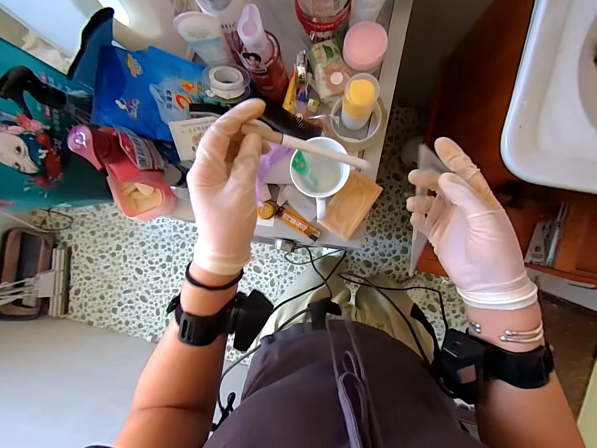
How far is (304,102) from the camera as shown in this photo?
0.439 metres

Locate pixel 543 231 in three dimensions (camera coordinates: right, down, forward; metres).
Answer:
(1.057, 0.033, 1.092)

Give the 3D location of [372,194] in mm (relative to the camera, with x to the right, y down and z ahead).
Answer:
(121, -48, 414)

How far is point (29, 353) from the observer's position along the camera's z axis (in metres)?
1.137

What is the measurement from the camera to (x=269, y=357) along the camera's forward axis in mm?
365

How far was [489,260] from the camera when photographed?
0.721 ft

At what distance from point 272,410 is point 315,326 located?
196mm

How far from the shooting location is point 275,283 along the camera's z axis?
128.8 cm

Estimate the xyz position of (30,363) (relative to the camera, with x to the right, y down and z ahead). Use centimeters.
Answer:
(-115.5, 59.8, 108.9)

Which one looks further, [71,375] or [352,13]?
[71,375]

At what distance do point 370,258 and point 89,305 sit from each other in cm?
148.5

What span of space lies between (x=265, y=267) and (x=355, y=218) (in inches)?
36.99

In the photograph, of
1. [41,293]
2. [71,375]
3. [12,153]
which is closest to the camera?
[12,153]

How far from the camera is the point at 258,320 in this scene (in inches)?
10.27

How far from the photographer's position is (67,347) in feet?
4.004

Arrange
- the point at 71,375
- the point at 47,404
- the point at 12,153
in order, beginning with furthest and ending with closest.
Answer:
the point at 71,375 → the point at 47,404 → the point at 12,153

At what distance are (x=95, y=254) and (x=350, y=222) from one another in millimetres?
1486

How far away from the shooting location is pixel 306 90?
43.3cm

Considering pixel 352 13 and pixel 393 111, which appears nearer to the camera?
pixel 352 13

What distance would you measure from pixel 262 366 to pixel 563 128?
1.844ft

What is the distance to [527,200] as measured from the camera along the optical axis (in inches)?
32.62

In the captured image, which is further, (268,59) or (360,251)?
(360,251)

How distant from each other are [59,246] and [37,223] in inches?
5.93
